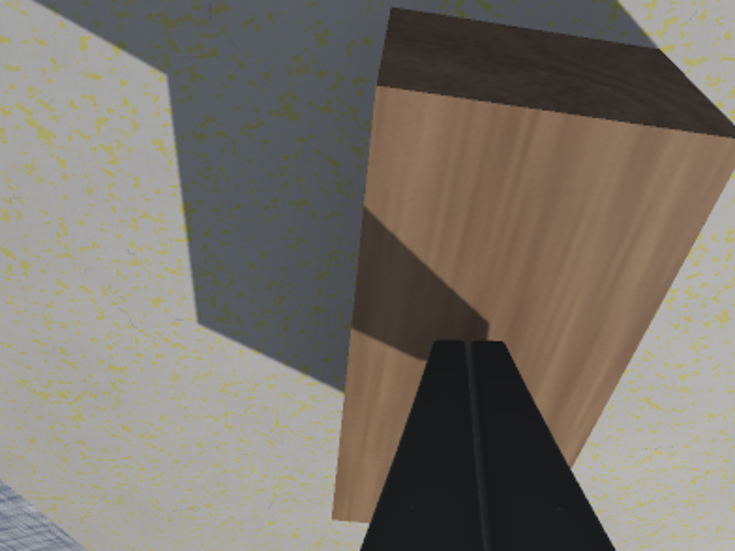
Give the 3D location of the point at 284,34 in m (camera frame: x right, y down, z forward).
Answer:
(-0.016, -0.048, 0.120)

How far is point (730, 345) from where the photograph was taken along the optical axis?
16.0 centimetres

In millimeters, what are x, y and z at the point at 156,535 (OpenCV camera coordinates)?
(-87, 109, 248)

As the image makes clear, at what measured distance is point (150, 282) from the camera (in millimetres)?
163

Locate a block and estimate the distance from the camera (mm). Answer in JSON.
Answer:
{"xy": [518, 220], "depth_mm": 92}

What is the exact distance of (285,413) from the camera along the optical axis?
0.634 ft

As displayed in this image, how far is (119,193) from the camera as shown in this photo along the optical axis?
0.481 feet

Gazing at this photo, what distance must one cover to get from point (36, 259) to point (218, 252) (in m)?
0.049

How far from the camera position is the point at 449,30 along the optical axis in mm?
107

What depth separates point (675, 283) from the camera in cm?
14.9

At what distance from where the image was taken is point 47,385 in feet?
0.633

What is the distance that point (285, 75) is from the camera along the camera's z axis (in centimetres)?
12.5
